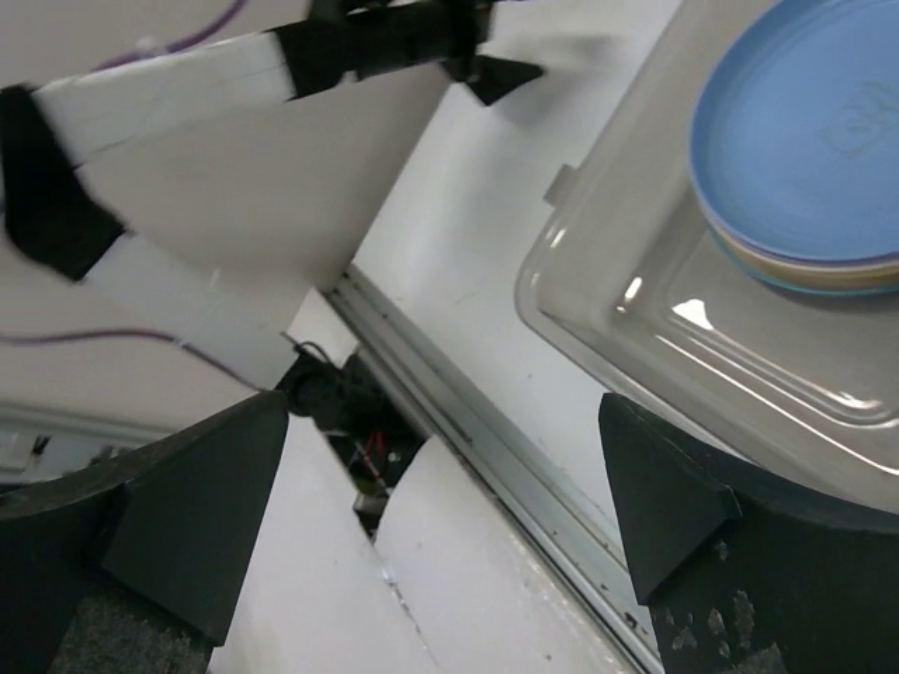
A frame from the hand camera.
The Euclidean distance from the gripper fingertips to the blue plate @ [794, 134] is 0.340 meters.
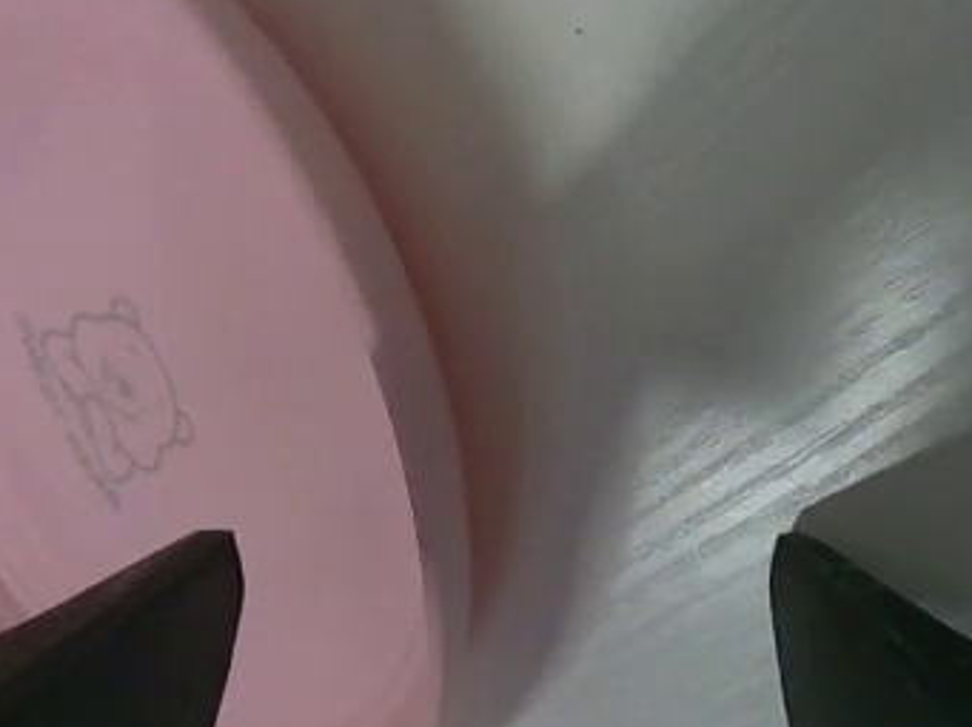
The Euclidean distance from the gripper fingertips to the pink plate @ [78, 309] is 0.106 meters.
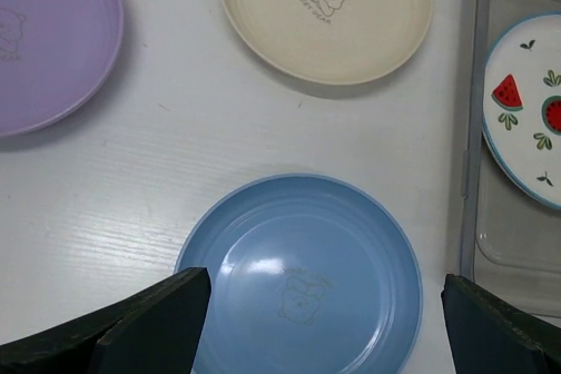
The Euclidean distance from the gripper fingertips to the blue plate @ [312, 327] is 0.221 meters.
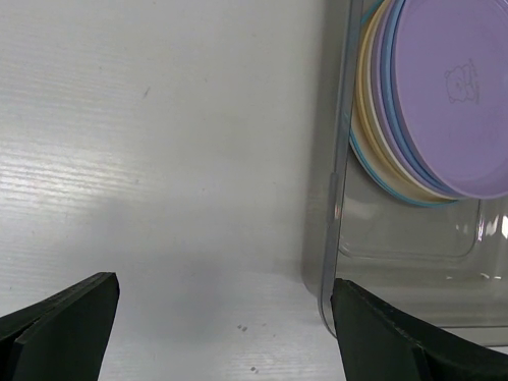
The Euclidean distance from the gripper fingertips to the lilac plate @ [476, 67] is 0.333 meters.
